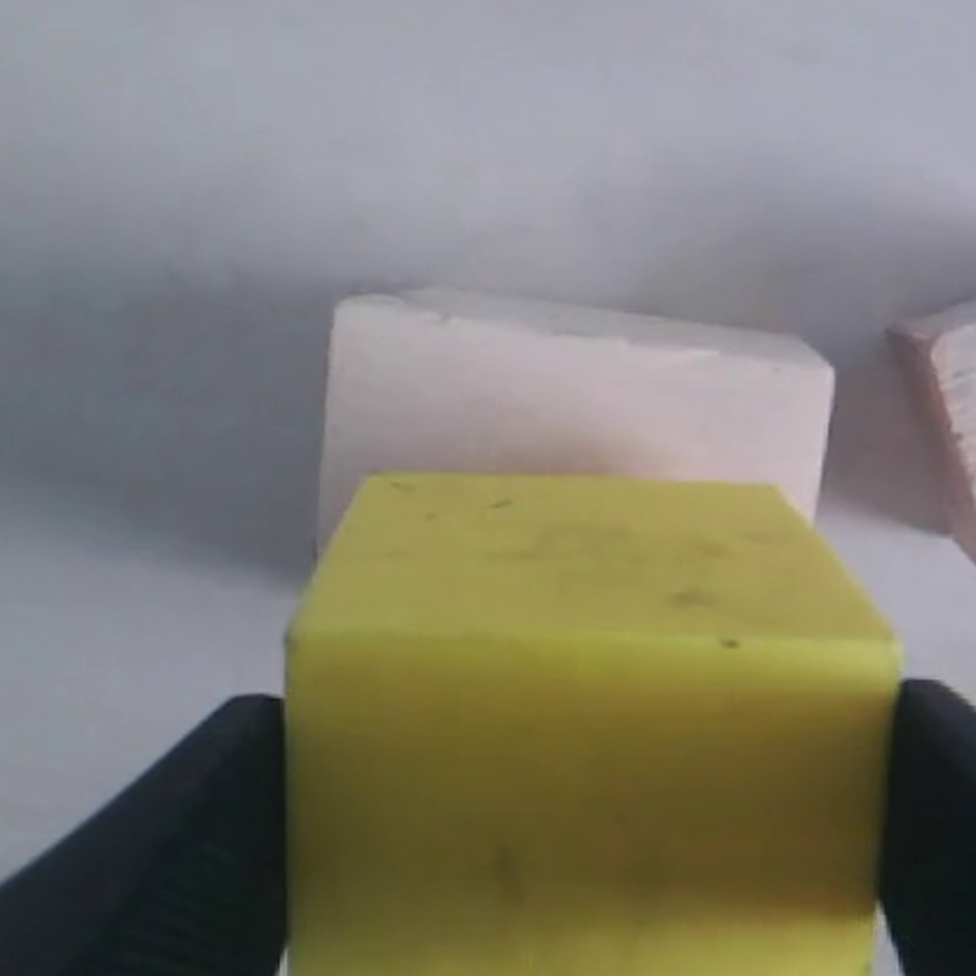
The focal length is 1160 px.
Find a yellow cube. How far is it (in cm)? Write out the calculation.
Pixel: (591, 704)
Opposite edges: (290, 769), (885, 769)
Apparent size = 885 - 290 = 595 px
Physical size: about 5.5 cm
Depth = focal length * physical size / apparent size = 1160 * 5.5 / 595 = 10.7 cm
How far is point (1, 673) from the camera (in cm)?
29.7
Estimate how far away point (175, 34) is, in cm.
26.3
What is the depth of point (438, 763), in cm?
10.6
